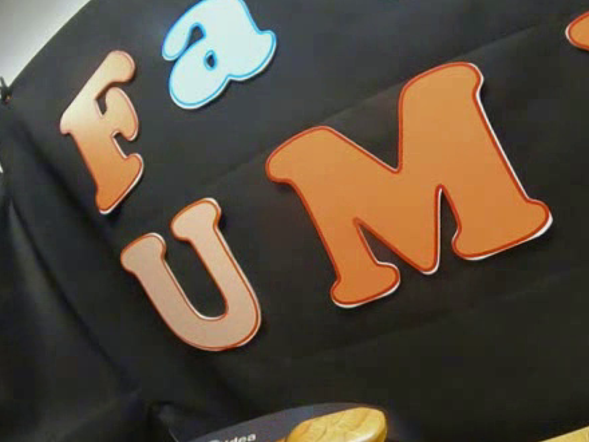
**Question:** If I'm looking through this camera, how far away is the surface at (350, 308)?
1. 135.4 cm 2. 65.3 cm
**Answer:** 2.

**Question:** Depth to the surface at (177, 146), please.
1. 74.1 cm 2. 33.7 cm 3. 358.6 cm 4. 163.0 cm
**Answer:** 1.

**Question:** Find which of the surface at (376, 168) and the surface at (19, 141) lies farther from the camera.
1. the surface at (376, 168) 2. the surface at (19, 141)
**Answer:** 2.

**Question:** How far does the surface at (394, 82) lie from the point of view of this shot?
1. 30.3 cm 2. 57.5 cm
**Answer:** 2.

